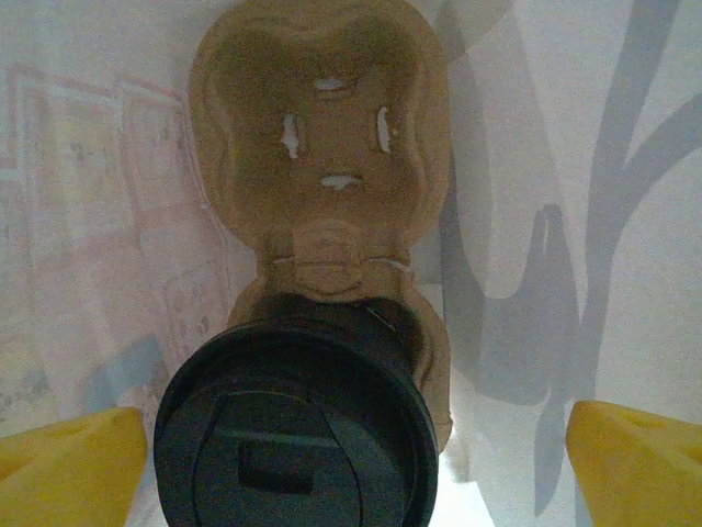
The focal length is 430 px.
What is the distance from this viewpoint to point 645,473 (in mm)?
71

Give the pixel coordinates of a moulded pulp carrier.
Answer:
[319, 165]

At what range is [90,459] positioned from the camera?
0.250 ft

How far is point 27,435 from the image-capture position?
3.04 inches

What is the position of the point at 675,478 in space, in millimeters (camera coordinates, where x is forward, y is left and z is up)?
(64, -49, -32)

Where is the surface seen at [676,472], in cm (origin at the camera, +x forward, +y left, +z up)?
(6.4, -4.9, -3.2)

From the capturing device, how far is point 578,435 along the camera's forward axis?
0.09m

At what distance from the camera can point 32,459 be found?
6.9cm

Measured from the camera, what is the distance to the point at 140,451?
9.4 cm

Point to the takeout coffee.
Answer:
(297, 440)

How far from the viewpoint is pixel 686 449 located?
0.07 metres

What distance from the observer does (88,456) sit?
0.08 meters
